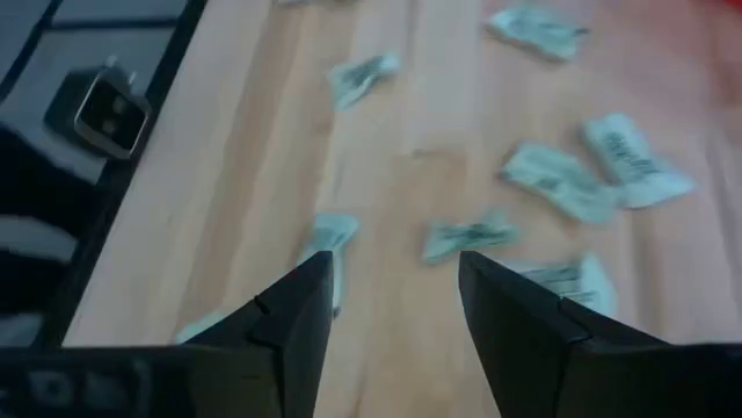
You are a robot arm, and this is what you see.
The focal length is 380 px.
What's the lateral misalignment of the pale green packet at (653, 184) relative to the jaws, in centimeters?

right by 14.4

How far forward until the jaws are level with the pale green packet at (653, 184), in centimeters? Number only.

9.9

